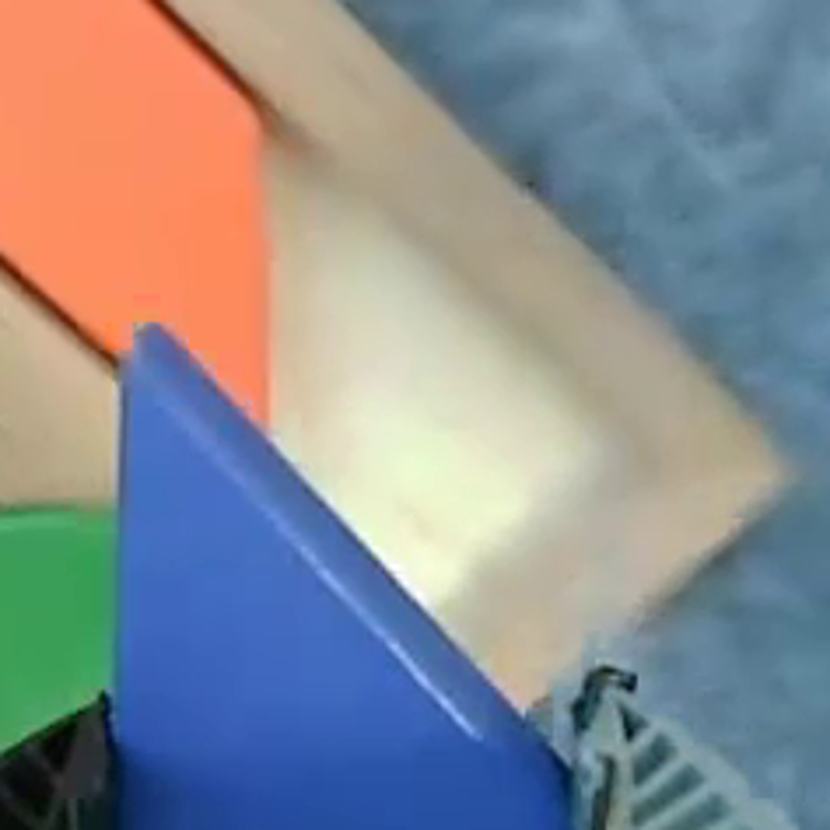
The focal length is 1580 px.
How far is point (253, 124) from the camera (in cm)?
13.8
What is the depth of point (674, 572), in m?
0.15
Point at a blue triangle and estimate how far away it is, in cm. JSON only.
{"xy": [327, 779], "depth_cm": 12.0}
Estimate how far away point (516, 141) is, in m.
0.14
